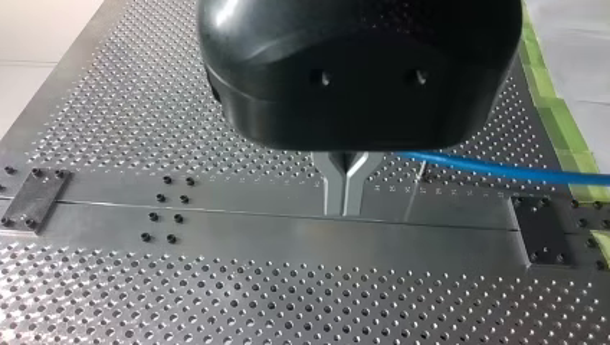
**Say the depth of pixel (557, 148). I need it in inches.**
24.8 in.

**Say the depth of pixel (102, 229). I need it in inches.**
20.7 in.

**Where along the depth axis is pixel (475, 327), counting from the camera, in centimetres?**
45.7 cm.

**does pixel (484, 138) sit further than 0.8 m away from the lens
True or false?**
False.

